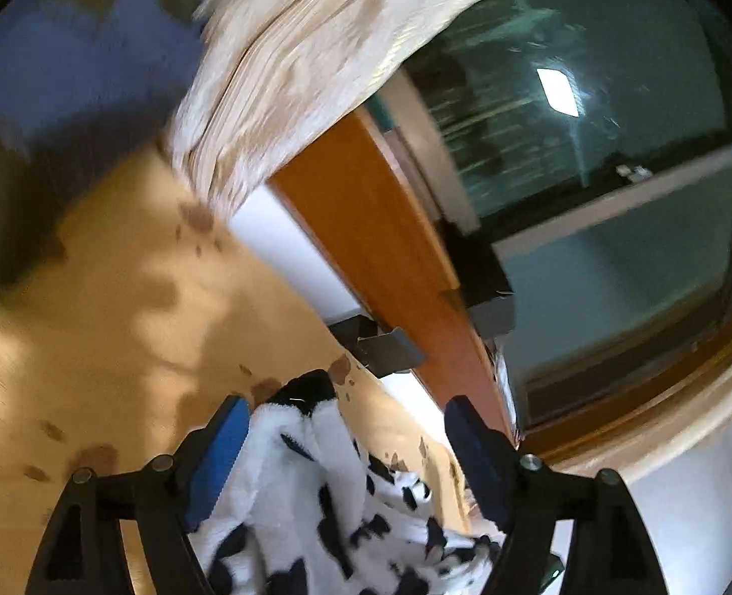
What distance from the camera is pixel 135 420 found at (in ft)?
0.389

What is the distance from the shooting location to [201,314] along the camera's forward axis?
194 mm

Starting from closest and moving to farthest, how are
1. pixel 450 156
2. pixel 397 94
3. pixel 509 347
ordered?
pixel 397 94 → pixel 450 156 → pixel 509 347

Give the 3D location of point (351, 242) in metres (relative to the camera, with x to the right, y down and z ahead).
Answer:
(-0.014, -0.055, 0.303)

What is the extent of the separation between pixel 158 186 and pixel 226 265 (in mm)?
89

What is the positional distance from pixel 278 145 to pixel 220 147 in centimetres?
4.6

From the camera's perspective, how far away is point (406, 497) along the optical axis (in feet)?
1.086

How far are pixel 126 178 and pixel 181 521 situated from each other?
0.722ft

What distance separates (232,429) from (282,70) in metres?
0.211

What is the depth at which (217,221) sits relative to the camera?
0.797 ft

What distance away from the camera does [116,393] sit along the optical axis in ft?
0.377

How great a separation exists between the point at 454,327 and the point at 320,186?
0.775 ft

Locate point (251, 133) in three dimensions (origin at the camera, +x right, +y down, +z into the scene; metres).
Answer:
(-0.084, -0.125, 0.199)

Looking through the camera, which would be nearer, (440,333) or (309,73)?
(309,73)

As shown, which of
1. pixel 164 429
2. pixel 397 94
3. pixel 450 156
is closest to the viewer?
pixel 164 429

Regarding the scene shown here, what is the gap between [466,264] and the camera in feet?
1.106

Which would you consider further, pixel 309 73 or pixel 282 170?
pixel 282 170

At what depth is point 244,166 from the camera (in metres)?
0.221

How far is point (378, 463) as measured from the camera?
31.9 cm

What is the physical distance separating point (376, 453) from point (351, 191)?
295mm

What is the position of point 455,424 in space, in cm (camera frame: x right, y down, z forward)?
(3.1, 4.2, 9.5)

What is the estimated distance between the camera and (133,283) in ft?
0.488

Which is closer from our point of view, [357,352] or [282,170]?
[282,170]
